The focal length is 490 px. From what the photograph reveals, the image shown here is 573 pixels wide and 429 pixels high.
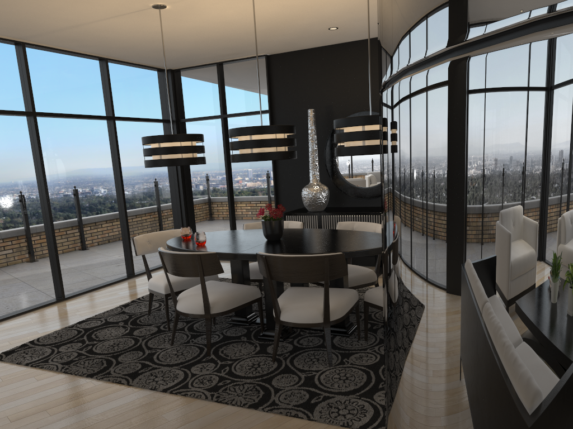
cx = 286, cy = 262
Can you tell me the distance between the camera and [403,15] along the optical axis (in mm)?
320

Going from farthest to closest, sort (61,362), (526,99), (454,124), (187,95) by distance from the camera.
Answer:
(187,95) > (61,362) > (454,124) > (526,99)

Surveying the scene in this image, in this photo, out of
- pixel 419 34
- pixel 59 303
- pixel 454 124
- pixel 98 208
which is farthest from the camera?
pixel 98 208

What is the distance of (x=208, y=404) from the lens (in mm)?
2985

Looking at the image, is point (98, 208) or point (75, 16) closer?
point (75, 16)

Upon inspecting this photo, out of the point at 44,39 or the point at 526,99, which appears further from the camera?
the point at 44,39

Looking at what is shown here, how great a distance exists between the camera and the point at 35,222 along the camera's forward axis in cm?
526

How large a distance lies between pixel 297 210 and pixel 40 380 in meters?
3.64

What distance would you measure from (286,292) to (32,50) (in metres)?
3.87

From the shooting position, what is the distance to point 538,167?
9.0 inches

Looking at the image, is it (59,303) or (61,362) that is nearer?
(61,362)

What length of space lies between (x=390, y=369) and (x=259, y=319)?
399 cm

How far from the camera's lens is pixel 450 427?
0.31 meters

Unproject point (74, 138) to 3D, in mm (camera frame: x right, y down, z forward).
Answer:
(-2428, -1412, 5662)

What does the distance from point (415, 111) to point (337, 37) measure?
586 centimetres

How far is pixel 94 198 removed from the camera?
5.95 metres

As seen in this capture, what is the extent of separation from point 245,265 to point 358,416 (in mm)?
1944

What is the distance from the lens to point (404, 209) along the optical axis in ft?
1.14

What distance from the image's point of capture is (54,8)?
4026 millimetres

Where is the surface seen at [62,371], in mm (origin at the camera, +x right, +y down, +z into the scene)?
(-1623, 800, 3585)

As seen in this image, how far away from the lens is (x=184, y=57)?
622cm

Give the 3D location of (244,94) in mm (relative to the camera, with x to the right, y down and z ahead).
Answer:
(-557, -2245, 6603)

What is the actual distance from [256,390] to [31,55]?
14.3 feet
